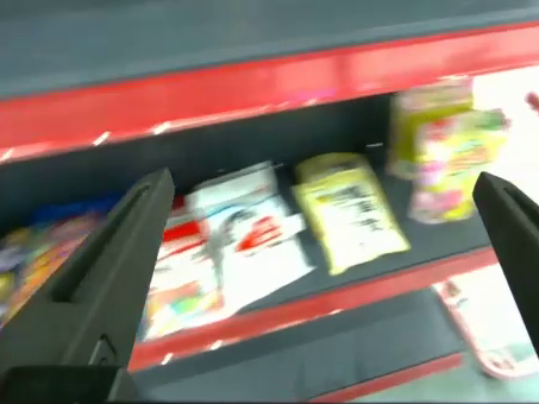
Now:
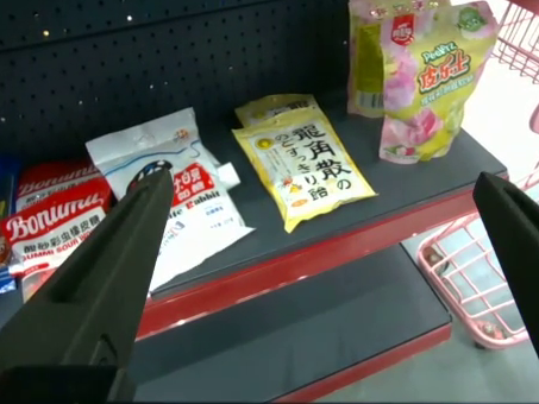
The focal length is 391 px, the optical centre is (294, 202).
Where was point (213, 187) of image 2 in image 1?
[283, 233]
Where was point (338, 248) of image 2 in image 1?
[373, 289]
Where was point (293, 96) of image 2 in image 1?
[345, 156]
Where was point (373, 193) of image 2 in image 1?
[404, 247]
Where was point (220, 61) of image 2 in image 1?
[292, 130]
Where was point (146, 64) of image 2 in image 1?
[237, 132]
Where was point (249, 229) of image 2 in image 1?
[309, 269]
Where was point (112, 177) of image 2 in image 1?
[206, 222]
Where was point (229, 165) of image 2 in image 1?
[296, 216]
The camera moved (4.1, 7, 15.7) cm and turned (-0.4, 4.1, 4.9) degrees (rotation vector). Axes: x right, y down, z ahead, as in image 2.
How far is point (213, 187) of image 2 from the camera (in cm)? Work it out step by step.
In image 1: (283, 233)
Lens distortion: small
Corrected for the turn = (283, 233) rotated by (0.4, -4.1, -4.9) degrees = (258, 232)
Shift in x = 258 - 213 = 45 px
Pixels from centre = 258 - 294 = -36 px
Depth = (focal length × move right - pixels from centre × move ahead) / shift = (391 × 4.1 - (-36) × 15.7) / 45 = (1603.1 - (-565.2)) / 45 = 2168.3 / 45 = 48.2 cm
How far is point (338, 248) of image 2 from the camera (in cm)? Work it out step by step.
In image 1: (373, 289)
Lens distortion: small
Corrected for the turn = (373, 289) rotated by (0.4, -4.1, -4.9) degrees = (351, 279)
Shift in y = 279 - 248 = 31 px
Pixels from centre = 279 - 202 = 77 px
Depth = (focal length × move down - pixels from centre × move ahead) / shift = (391 × 7 - 77 × 15.7) / 31 = (2737 - 1208.9) / 31 = 1528.1 / 31 = 49.3 cm
